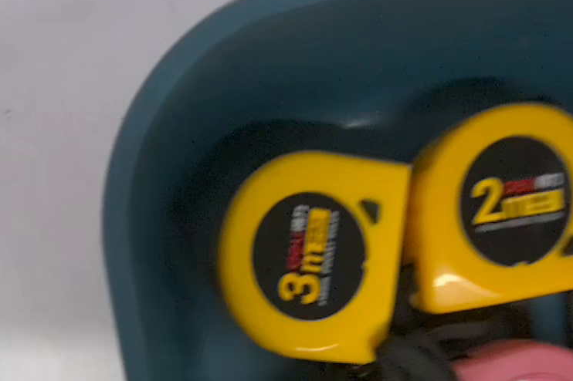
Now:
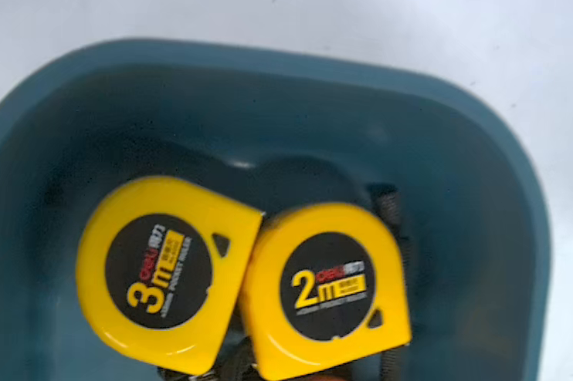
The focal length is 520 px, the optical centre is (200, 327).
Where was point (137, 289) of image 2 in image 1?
[289, 280]
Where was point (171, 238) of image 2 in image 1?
[316, 217]
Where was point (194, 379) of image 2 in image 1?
[360, 369]
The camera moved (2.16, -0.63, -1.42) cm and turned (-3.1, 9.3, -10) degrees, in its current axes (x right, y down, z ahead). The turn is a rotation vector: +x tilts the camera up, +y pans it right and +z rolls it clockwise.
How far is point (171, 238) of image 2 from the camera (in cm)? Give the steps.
Same point in image 1: (316, 217)
Lens distortion: small, but non-square pixels can throw off triangulation
Depth ≈ 16.0 cm
